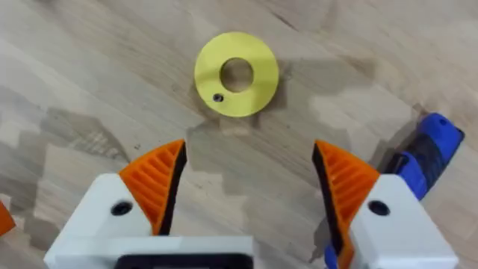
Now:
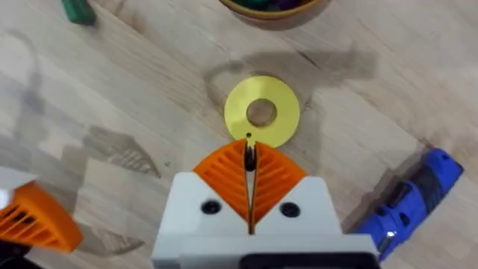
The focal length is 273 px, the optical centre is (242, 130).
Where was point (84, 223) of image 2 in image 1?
[46, 219]
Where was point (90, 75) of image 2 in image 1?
[46, 49]
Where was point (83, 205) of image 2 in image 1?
[45, 198]
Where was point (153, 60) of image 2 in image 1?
[115, 29]
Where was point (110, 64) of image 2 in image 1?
[68, 37]
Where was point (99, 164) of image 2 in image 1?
[61, 151]
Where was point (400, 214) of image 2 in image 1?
hidden
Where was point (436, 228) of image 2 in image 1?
[439, 206]
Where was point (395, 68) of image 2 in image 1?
[381, 27]
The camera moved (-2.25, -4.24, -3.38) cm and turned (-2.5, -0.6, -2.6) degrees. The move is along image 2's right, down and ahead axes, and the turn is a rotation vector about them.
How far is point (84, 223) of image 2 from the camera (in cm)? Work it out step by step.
Same point in image 1: (46, 219)
Lens distortion: small
Corrected for the turn = (46, 219) rotated by (2.5, 0.6, 2.6) degrees = (49, 197)
Disparity in x = 49 - 84 = -35 px
Pixels from centre = 49 - 242 = -193 px
Depth = (focal length · move right - pixels from centre · move ahead) / disparity = (273 · (-2.25) - (-193) · (-3.38)) / (-35) = (-614.25 - 652.34) / (-35) = -1266.59 / (-35) = 36.2 cm
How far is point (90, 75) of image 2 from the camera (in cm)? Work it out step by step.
Same point in image 1: (46, 49)
Lens distortion: small
Corrected for the turn = (46, 49) rotated by (2.5, 0.6, 2.6) degrees = (52, 28)
Disparity in y = 28 - 75 = -47 px
Pixels from centre = 28 - 130 = -102 px
Depth = (focal length · move down - pixels from centre · move ahead) / disparity = (273 · (-4.24) - (-102) · (-3.38)) / (-47) = (-1157.52 - 344.76) / (-47) = -1502.28 / (-47) = 32.0 cm
